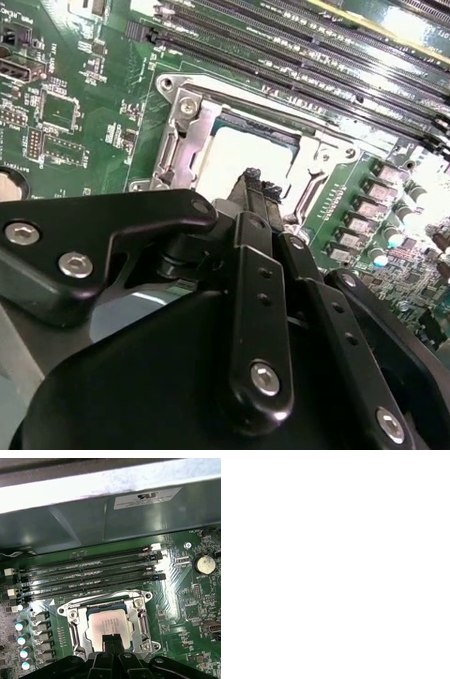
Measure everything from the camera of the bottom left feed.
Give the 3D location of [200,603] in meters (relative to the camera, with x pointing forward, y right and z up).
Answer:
(0.203, 0.098, -0.039)

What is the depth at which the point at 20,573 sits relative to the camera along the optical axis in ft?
0.611

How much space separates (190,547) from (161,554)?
1.62 inches

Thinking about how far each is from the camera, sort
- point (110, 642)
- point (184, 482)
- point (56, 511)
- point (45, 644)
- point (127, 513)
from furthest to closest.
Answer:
1. point (45, 644)
2. point (110, 642)
3. point (127, 513)
4. point (56, 511)
5. point (184, 482)

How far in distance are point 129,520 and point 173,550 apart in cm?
9.4

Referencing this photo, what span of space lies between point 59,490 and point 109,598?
0.157 meters

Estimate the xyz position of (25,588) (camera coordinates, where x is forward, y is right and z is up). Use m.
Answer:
(0.185, -0.089, -0.020)

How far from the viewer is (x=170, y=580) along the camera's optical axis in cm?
20.1

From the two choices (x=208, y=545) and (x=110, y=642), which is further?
(x=208, y=545)

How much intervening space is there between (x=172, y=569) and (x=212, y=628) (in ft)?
0.234

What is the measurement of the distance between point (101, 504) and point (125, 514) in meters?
0.027

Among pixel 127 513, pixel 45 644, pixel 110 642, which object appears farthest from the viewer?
pixel 45 644

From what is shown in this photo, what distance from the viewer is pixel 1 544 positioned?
13.7 cm

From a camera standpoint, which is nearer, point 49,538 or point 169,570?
point 49,538

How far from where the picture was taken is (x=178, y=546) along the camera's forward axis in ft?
0.664

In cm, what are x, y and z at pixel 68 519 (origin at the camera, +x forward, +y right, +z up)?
(10.2, -2.4, 2.7)

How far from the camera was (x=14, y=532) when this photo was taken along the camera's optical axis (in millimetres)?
113

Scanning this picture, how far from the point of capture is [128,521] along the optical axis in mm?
128

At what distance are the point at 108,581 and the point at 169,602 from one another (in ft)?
0.231

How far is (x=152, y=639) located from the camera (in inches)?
7.82

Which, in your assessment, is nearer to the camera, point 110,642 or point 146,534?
point 110,642

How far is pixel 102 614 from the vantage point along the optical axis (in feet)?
0.615

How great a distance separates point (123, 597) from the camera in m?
0.195
